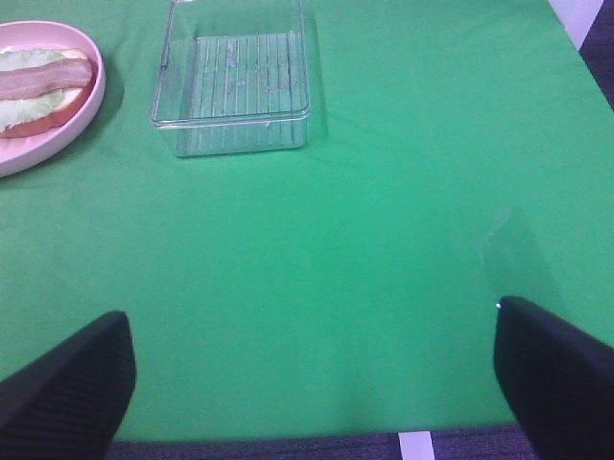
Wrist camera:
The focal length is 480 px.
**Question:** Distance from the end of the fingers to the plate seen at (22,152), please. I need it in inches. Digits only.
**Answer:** 14.9

